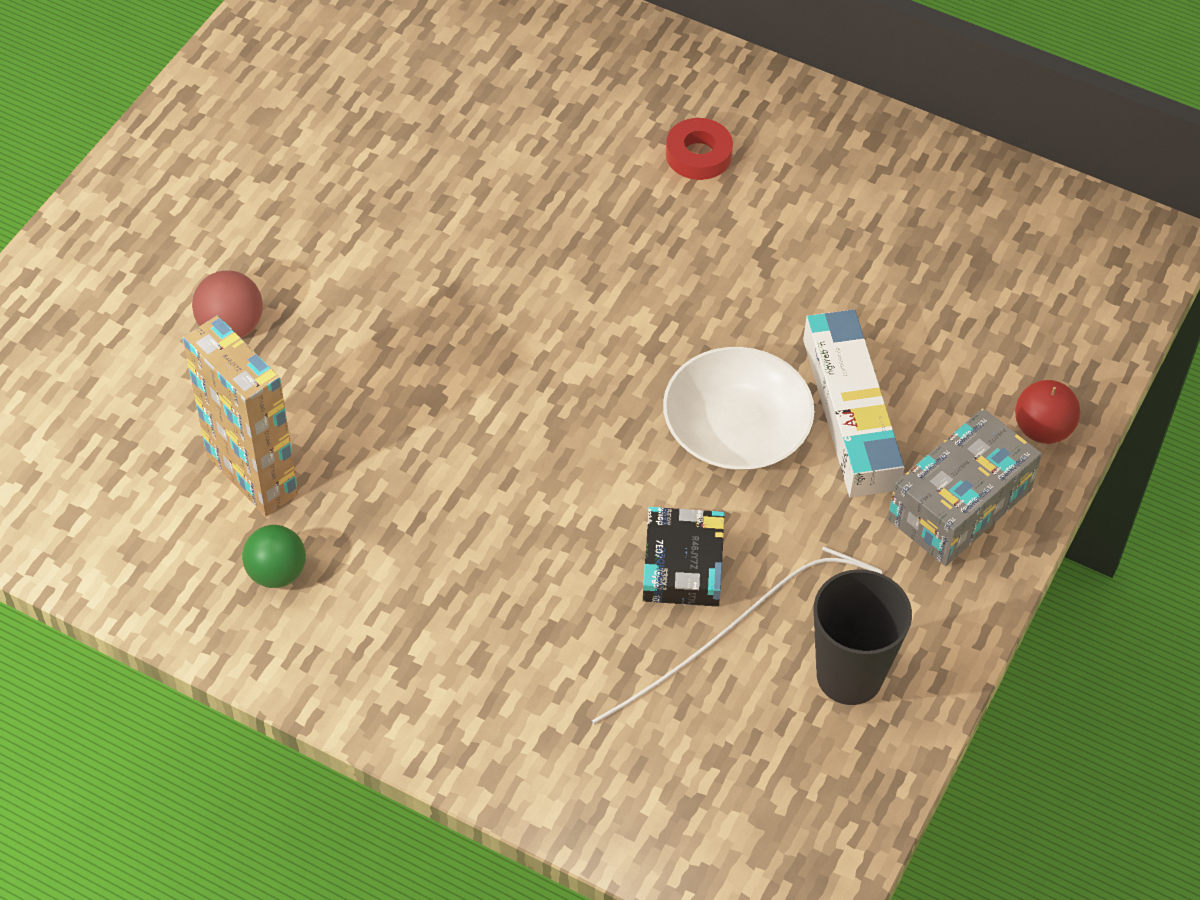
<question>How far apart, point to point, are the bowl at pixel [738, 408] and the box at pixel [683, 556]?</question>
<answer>0.19m</answer>
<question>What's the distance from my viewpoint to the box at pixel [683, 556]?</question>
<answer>2.17m</answer>
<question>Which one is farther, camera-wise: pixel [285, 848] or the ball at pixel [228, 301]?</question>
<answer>pixel [285, 848]</answer>
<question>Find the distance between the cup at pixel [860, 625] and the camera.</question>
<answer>2.12m</answer>
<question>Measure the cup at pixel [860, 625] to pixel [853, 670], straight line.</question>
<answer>0.08m</answer>
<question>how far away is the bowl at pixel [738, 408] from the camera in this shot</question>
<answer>2.29m</answer>
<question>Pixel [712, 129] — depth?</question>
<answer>2.48m</answer>
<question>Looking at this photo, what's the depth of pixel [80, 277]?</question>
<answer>2.38m</answer>
